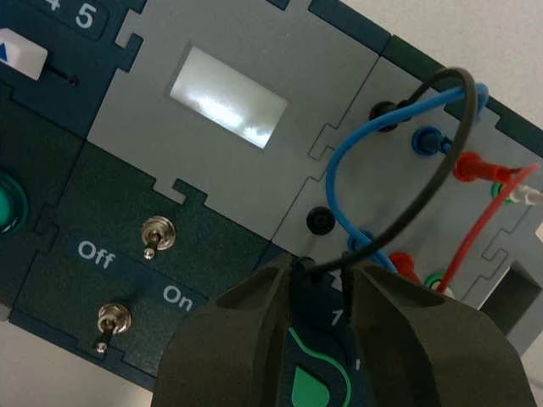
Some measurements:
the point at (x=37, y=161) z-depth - 0.178 meters
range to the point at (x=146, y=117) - 0.170 meters
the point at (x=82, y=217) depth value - 0.183 meters
